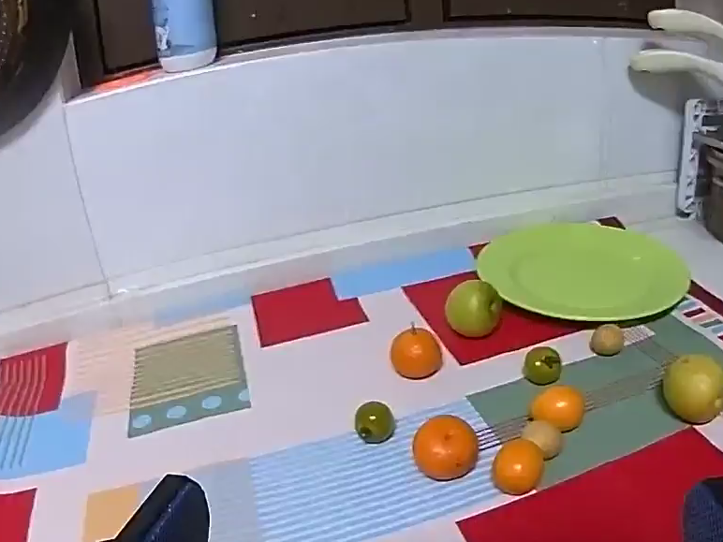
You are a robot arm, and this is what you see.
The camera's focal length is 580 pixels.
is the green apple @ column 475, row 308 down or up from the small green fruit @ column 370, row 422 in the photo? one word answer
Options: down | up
up

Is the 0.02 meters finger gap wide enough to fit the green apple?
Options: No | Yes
No

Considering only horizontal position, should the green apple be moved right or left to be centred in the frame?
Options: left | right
left

